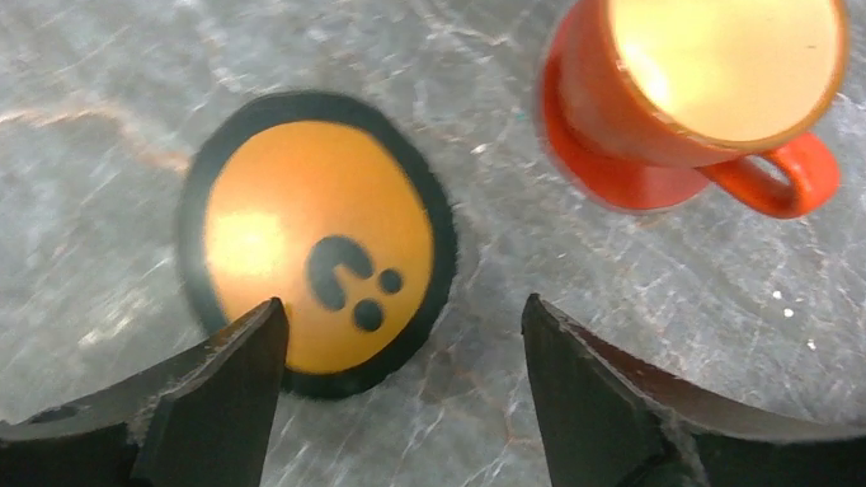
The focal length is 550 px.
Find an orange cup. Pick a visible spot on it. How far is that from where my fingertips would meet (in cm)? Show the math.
Where the fingertips would meet: at (404, 311), depth ≈ 15.0 cm
Orange cup: at (695, 69), depth ≈ 12.6 cm
Forward = object depth − fingertip depth = 12.6 − 15.0 = -2.4 cm
Right of the fingertips ≈ 6.7 cm
Down from the fingertips ≈ -5.8 cm
Total distance = √(forward² + right² + down²) = √((-2.4)² + 6.7² + (-5.8)²) = 9.2 cm
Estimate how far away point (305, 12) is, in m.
0.171
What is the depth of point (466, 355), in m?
0.168
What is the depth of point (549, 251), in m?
0.176
